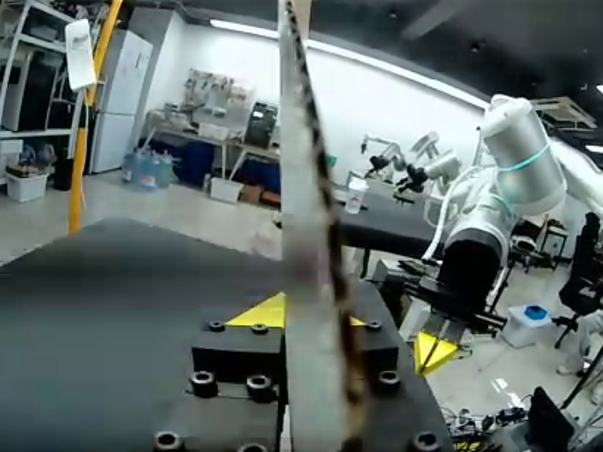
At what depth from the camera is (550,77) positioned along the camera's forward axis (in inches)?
140.02

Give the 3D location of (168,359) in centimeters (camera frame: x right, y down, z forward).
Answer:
(-16.0, 17.0, 33.4)

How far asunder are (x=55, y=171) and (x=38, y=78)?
0.999 metres

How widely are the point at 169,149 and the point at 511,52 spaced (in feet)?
18.216

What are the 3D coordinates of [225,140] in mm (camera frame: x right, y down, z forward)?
(-1091, -1209, 4245)

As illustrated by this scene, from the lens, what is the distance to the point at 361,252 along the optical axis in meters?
1.486

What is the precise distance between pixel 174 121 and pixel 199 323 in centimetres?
446.4

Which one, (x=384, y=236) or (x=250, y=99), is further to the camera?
(x=250, y=99)

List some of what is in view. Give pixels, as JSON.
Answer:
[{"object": "sheet", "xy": [302, 131]}]

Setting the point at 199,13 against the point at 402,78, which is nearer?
the point at 199,13

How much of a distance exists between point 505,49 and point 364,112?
103.00 inches

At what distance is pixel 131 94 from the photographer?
3569mm

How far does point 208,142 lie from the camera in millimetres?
4181

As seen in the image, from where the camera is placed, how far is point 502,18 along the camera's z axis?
266.0 cm

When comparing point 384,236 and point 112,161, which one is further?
point 112,161

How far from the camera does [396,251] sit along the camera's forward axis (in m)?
1.353

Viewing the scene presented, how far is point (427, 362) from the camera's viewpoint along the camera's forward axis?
0.260m

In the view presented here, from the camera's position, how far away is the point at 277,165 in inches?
174.17
